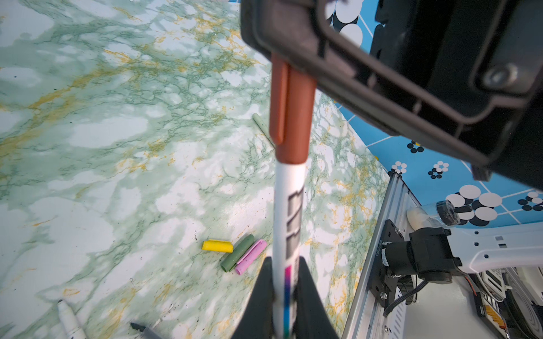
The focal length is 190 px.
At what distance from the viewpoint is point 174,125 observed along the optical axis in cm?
30.8

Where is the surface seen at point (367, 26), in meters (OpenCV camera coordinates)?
(0.243, -0.357, 0.555)

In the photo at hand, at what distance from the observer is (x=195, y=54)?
0.392 meters

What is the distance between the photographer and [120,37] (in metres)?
0.317

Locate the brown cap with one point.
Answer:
(290, 112)

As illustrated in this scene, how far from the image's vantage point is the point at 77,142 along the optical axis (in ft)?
0.764

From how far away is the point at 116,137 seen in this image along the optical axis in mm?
257

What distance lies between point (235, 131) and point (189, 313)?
264 millimetres

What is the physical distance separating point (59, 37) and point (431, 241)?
68.4 centimetres

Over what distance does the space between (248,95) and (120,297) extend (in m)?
0.365

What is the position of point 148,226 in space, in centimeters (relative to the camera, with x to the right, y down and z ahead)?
(-16.9, 8.2, 23.7)

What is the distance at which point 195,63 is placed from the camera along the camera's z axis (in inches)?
15.10

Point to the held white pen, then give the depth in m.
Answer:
(289,205), 0.063 m

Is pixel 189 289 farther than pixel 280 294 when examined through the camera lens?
Yes

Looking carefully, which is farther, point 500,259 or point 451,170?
point 451,170

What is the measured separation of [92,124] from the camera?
249 mm

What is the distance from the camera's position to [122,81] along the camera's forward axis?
0.291 meters

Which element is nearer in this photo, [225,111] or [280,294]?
[280,294]

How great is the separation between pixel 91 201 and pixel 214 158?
0.154m
